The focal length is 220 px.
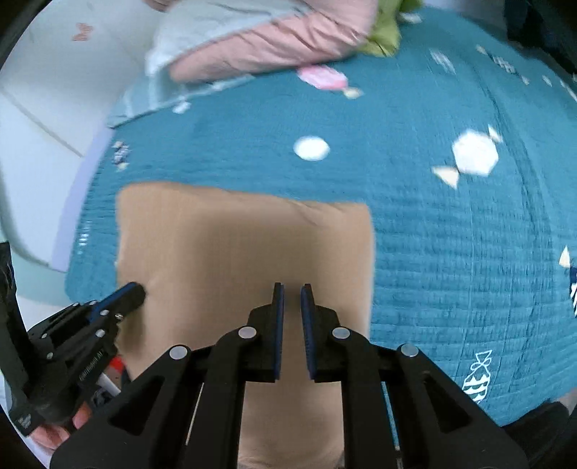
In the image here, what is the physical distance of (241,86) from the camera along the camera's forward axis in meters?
0.397

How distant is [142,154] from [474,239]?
660 millimetres

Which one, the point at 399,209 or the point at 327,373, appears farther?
the point at 399,209

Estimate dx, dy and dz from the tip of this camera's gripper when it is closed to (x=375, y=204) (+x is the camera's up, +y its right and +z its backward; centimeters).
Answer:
(7.3, 10.5, -12.3)

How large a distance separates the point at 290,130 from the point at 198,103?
0.271 meters

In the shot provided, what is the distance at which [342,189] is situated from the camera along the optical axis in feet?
0.884

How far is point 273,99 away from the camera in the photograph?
0.355m

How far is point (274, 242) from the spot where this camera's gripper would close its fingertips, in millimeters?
35

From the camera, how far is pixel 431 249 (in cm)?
21.7

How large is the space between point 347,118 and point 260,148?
14.4 cm

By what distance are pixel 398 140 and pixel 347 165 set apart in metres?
0.090

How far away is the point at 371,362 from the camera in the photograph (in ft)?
0.193

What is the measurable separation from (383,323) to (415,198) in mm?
154

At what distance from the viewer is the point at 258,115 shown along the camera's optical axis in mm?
352

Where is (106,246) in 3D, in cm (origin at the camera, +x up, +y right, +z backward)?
(-2.6, -41.3, -38.0)

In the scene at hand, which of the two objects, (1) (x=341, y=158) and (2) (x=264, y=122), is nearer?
(1) (x=341, y=158)

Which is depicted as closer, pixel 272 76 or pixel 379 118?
pixel 379 118

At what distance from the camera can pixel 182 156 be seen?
37.7 cm

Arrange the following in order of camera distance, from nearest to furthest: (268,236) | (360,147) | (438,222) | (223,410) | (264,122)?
(223,410) → (268,236) → (438,222) → (360,147) → (264,122)

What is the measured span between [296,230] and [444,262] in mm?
188

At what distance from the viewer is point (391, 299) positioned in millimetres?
218

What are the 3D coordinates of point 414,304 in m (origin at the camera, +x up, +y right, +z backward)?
(-0.077, 0.138, -0.207)

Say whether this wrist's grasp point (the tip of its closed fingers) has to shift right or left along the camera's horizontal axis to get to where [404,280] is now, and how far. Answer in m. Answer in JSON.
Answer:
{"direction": "right", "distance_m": 0.128}

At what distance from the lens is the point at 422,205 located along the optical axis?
0.769 ft

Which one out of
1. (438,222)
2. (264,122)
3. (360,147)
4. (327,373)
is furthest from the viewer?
(264,122)

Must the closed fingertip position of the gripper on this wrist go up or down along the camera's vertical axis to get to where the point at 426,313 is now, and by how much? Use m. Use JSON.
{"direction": "down", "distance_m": 0.050}

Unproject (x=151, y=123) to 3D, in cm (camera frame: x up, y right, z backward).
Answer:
(30.2, -37.1, -46.5)
